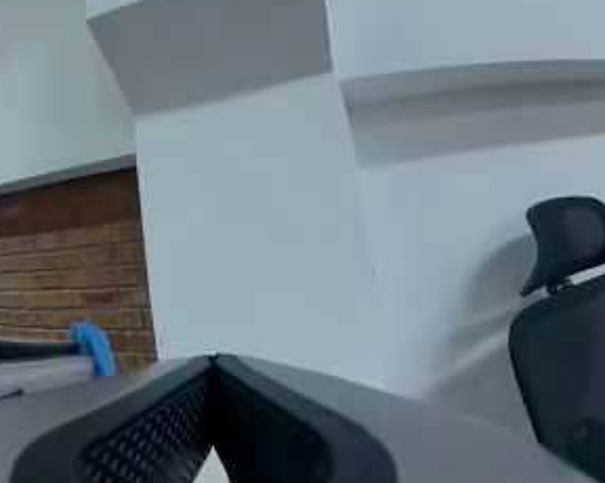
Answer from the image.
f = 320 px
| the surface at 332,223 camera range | 557 millimeters. |
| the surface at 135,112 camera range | 537 millimeters. |
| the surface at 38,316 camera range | 739 millimeters. |
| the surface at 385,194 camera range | 749 millimeters. |
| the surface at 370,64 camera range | 573 millimeters. |
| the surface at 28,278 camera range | 733 millimeters. |
